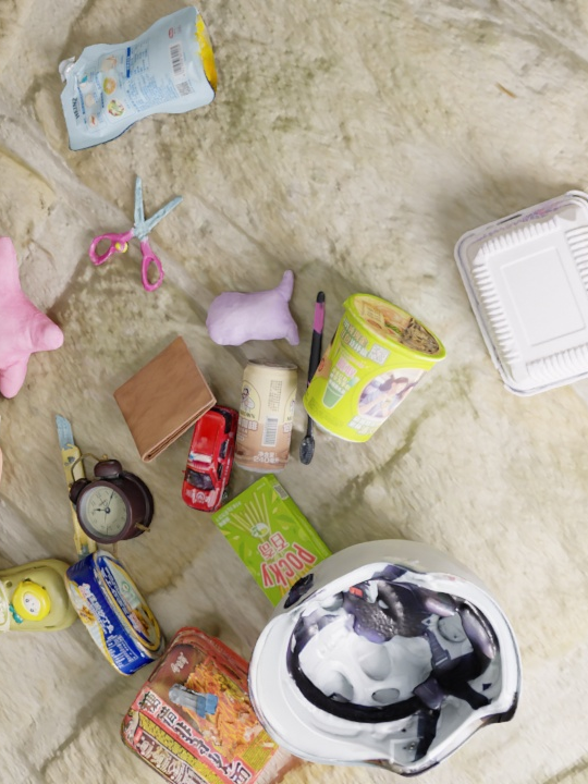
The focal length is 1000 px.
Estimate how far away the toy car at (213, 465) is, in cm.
111.5
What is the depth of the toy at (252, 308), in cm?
108.4
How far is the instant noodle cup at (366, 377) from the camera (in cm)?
100.7
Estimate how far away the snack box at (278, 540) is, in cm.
110.8
